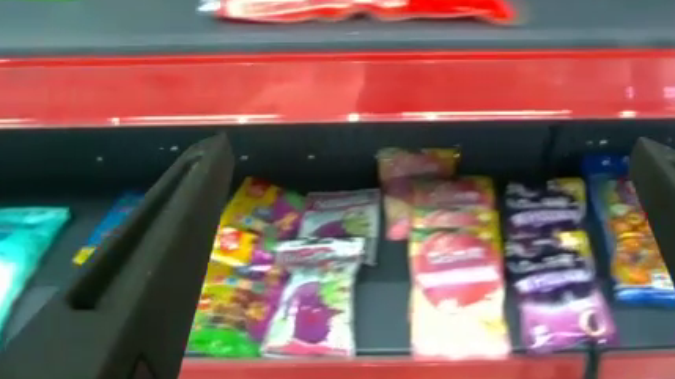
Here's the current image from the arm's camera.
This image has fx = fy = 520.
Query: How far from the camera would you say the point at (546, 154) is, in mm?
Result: The point at (546, 154) sits about 731 millimetres away.
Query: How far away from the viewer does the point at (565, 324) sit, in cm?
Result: The depth is 58.6 centimetres.
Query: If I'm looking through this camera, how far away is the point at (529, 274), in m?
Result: Estimated at 0.635 metres.
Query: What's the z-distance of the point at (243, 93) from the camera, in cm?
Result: Around 30.2 centimetres.
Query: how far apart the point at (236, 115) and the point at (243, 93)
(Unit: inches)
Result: It comes to 0.5 inches.
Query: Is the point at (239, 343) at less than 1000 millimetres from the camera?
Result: Yes.
